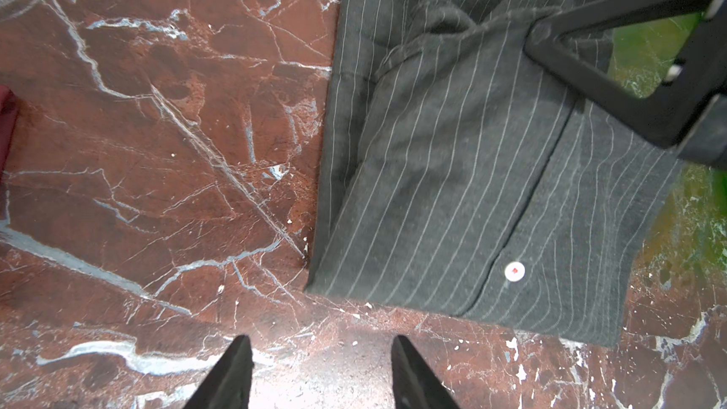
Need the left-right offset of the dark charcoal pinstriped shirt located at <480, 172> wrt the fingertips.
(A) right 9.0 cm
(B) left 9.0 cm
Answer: (A) right 9.0 cm
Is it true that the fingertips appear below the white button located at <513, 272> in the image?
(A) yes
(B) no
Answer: (A) yes
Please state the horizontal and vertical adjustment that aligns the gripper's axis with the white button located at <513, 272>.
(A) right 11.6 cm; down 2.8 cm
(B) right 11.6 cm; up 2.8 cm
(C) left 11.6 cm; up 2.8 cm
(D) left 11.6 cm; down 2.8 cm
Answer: (A) right 11.6 cm; down 2.8 cm
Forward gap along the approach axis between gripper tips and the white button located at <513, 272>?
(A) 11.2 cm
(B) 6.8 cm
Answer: (B) 6.8 cm
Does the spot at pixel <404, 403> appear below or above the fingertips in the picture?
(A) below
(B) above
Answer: (A) below
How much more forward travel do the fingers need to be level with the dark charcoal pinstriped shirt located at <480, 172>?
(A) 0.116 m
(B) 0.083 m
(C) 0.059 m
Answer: (B) 0.083 m
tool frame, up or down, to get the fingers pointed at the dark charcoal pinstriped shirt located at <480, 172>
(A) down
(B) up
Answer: (B) up
